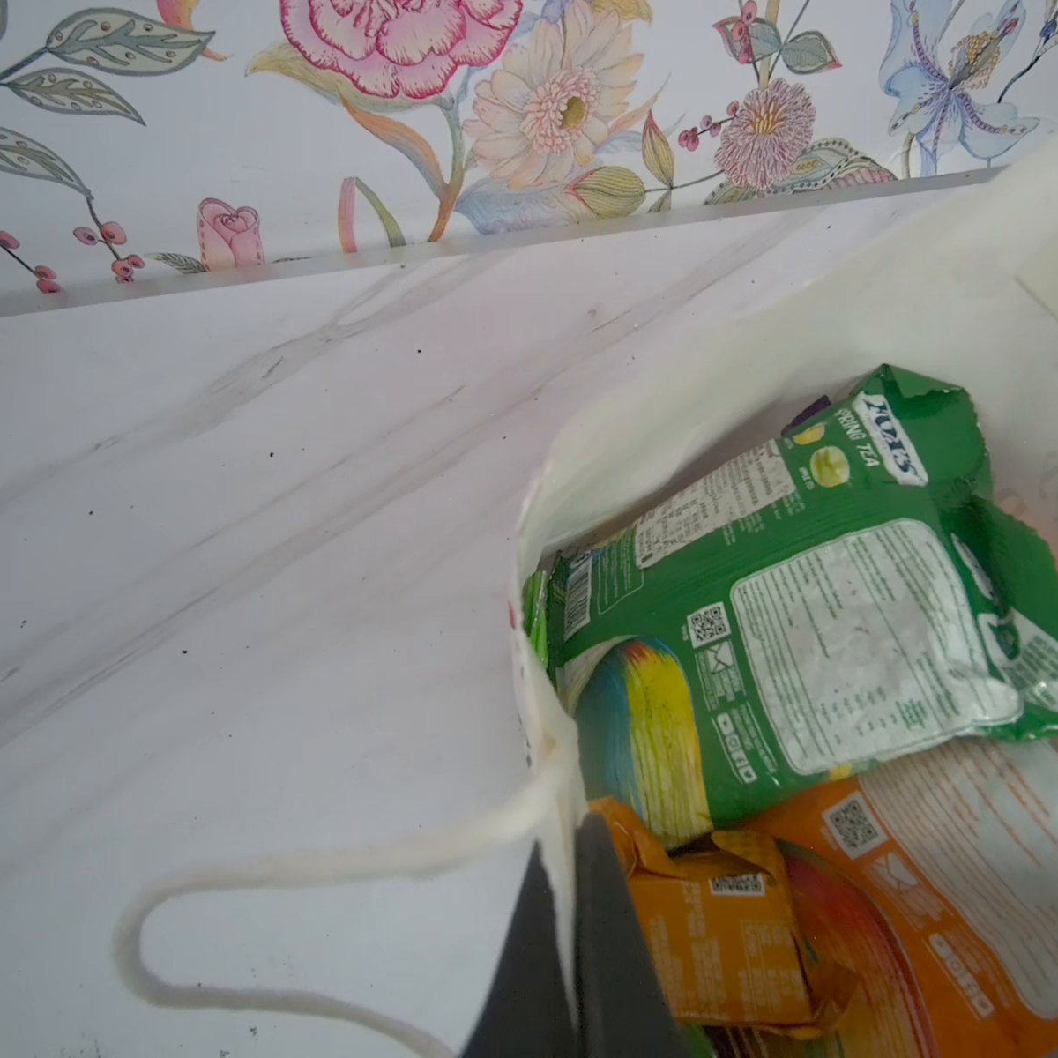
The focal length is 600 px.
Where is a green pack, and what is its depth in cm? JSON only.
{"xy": [827, 614], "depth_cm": 16.6}
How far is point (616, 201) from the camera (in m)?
0.531
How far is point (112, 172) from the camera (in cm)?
41.3
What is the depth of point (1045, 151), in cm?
15.9
